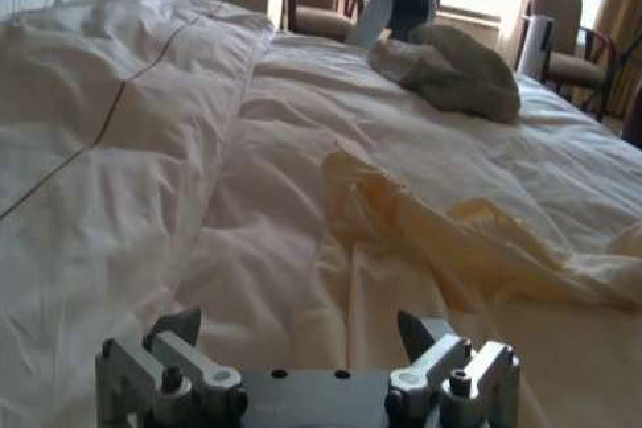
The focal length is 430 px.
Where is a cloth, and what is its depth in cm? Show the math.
Location: (456, 74)
Opposite edges: (406, 43), (518, 111)
Size in the image = √((518 - 406)² + (111 - 43)²) = 131 px
Actual size ≈ 37.9 cm
Depth = focal length · actual size / size in the image = 430 · 37.9 / 131 = 124.4 cm
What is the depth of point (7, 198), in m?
0.426
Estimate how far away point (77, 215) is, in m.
0.415
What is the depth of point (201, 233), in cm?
54.0
